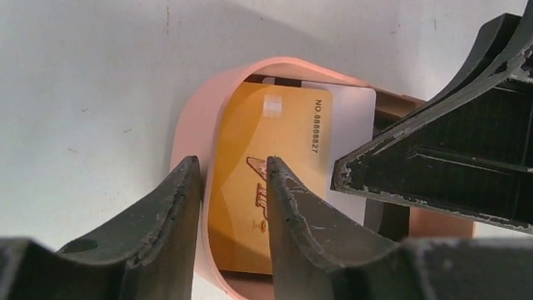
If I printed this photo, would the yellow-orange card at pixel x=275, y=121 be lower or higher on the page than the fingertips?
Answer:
Higher
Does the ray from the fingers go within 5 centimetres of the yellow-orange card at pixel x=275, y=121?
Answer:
Yes
